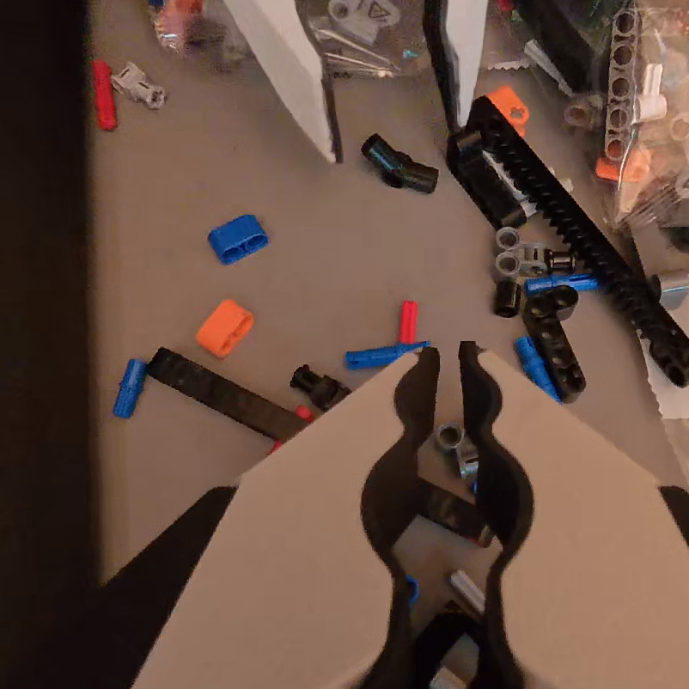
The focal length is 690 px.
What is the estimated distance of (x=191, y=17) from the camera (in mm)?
242

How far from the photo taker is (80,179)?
219mm

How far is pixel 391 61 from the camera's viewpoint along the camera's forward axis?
23.4cm

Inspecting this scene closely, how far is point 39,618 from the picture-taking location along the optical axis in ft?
0.530

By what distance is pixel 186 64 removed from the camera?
0.800ft

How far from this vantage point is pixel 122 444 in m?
0.195

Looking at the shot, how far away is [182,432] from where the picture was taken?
0.638 feet

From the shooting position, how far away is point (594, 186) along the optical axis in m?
0.208
